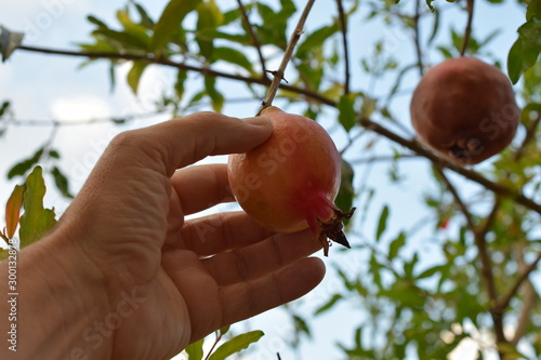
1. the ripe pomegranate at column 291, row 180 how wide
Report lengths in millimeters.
about 65 mm
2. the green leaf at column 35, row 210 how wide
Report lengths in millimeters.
about 18 mm
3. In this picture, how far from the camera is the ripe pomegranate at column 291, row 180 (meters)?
about 0.458 m
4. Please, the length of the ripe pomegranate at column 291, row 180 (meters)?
about 0.092 m
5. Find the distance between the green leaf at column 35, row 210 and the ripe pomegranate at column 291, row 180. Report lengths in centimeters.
about 16.1 cm
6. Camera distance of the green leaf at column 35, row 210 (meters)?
about 0.490 m
